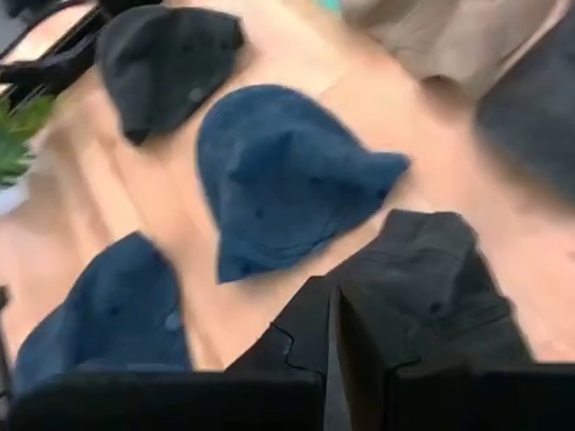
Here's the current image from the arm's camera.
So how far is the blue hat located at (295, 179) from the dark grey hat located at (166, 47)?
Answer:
The distance is about 10.4 inches.
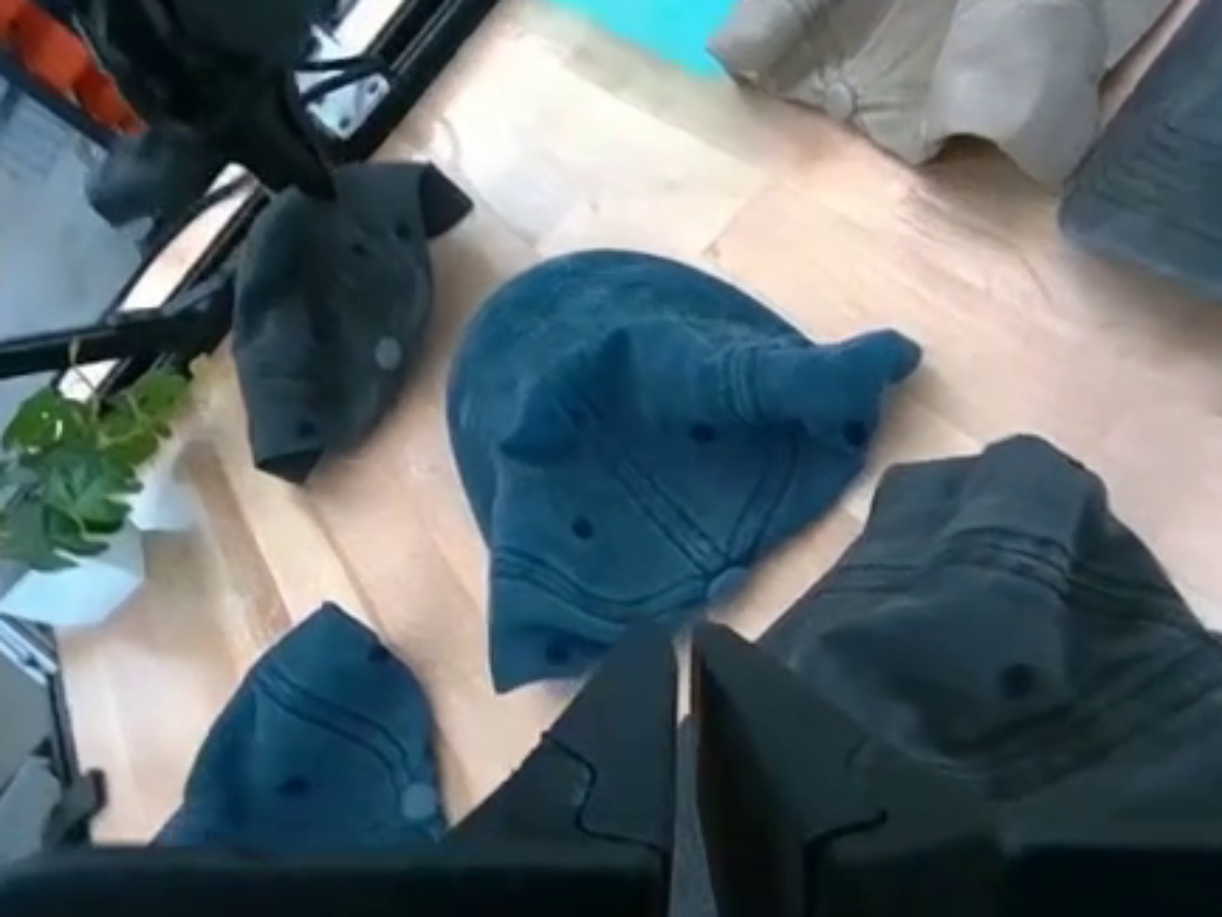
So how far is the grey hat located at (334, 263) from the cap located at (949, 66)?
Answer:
The distance is about 12.6 inches.
